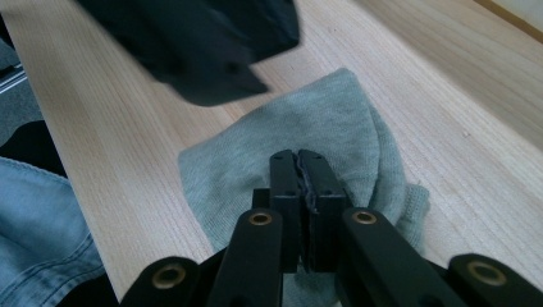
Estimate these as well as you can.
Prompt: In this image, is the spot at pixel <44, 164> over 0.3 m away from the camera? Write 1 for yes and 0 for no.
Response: 0

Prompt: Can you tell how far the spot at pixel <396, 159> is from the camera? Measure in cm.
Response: Approximately 9.2 cm.

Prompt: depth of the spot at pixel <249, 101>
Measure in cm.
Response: Approximately 13.8 cm.

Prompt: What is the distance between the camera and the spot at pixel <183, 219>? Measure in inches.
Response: Depth: 4.8 in.

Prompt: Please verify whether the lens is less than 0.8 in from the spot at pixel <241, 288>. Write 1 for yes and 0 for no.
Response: 0

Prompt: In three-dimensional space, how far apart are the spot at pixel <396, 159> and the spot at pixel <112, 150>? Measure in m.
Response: I'd say 0.131 m.

